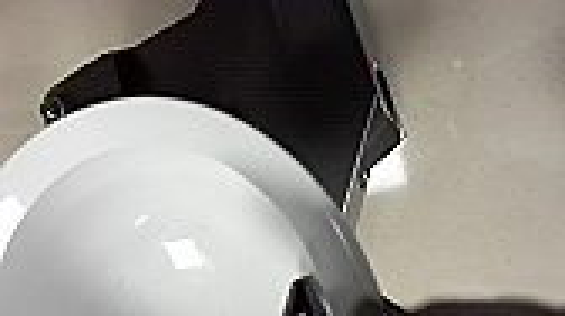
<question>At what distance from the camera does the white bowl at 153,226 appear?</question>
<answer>Approx. 0.164 m.</answer>
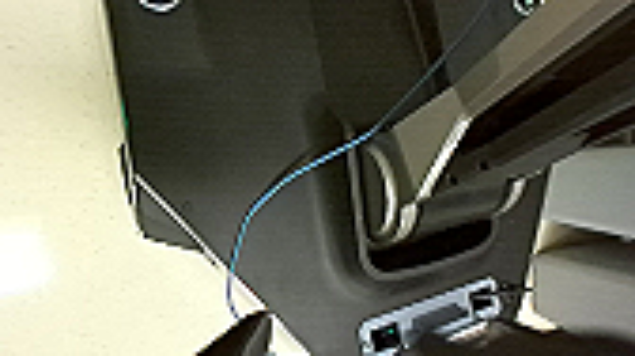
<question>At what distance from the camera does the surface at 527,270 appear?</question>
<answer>Approx. 0.517 m.</answer>
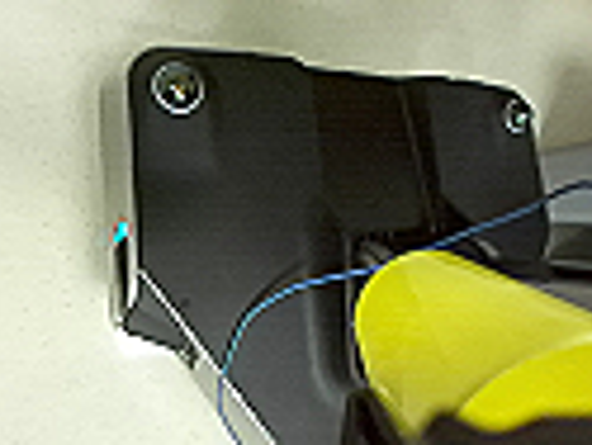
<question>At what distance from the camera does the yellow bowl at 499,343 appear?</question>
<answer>Approx. 0.163 m.</answer>
